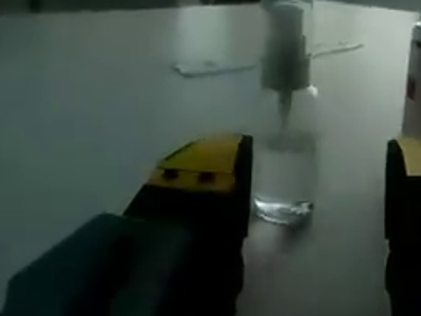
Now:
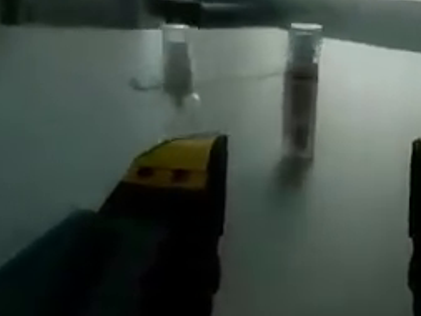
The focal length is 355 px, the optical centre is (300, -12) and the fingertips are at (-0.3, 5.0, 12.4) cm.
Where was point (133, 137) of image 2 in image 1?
[171, 124]
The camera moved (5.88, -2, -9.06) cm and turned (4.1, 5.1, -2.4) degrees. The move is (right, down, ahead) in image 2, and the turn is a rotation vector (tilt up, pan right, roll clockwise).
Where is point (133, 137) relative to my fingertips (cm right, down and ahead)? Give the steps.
Same point in image 1: (171, 124)
Lens distortion: too large to triangulate
Depth by eye ≈ 29.6 cm
Right of the camera ≈ -16.3 cm
Down from the camera ≈ 14.5 cm
Offset = (right, down, depth) - fingertips = (-16.3, 14.5, 29.6) - (-0.3, 5.0, 12.4) = (-16.0, 9.5, 17.2) cm
Between the fingers? no
